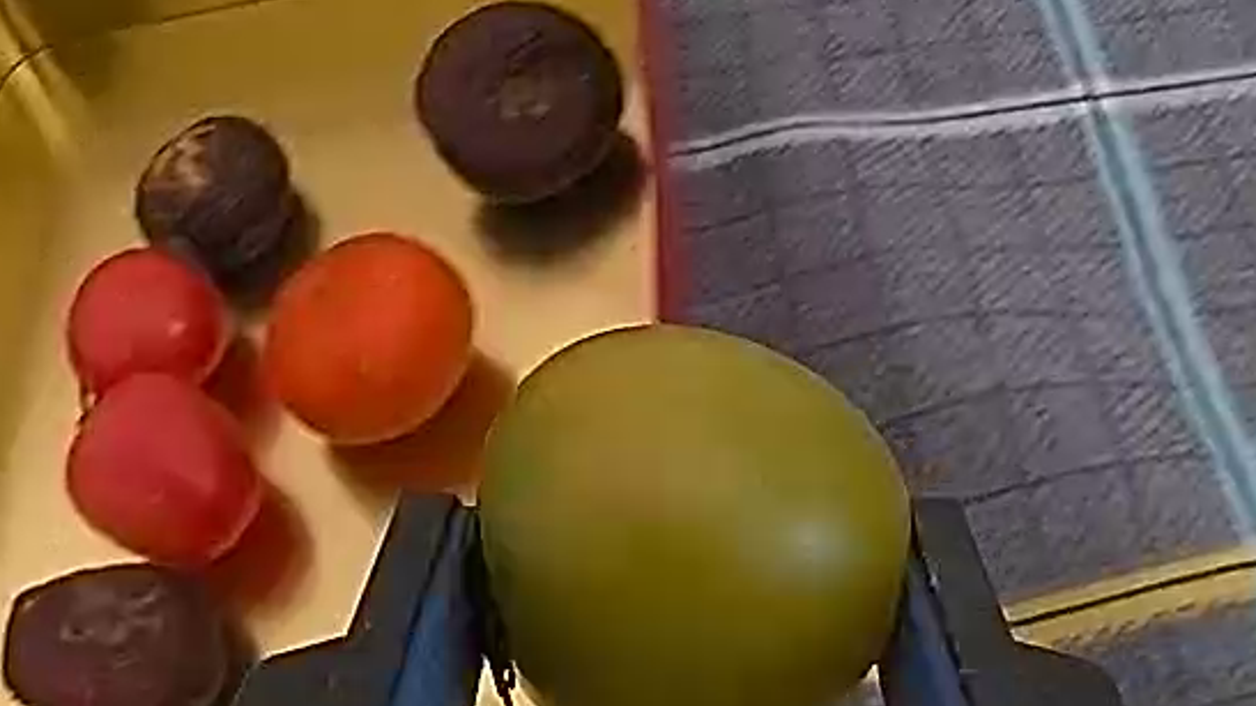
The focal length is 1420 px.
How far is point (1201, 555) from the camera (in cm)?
20.3
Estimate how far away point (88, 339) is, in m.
0.242
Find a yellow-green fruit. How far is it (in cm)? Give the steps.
Pixel: (695, 523)
Opposite edges: (489, 573), (907, 509)
Span in the image = √((907 - 489)² + (573 - 509)²) = 423 px
Real span ≈ 3.1 cm
Distance from the camera = focal length · real span / span in the image = 1420 · 3.1 / 423 = 10.4 cm
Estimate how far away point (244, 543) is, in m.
0.236
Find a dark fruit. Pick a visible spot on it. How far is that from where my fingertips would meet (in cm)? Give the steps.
Where the fingertips would meet: at (668, 533), depth ≈ 13.1 cm
Dark fruit: at (518, 97), depth ≈ 26.4 cm
Ahead = object depth - fingertip depth = 26.4 - 13.1 = 13.3 cm
Right of the fingertips ≈ -2.8 cm
Down from the fingertips ≈ -4.7 cm
Total distance = √(ahead² + right² + down²) = √(13.3² + (-2.8)² + (-4.7)²) = 14.4 cm
